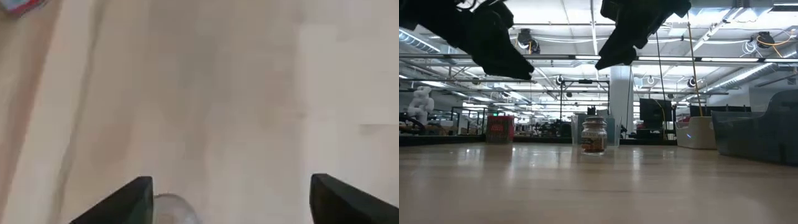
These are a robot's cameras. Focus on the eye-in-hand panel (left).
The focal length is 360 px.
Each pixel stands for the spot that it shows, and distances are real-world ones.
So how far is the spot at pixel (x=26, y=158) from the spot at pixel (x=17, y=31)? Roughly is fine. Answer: 14 centimetres.
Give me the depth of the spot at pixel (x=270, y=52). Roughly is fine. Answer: 33 centimetres.
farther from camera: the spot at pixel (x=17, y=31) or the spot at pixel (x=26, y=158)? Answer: The spot at pixel (x=17, y=31).
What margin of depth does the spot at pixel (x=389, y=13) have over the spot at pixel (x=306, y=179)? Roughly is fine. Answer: 6 centimetres.
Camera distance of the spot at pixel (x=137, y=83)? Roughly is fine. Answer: 33 centimetres.
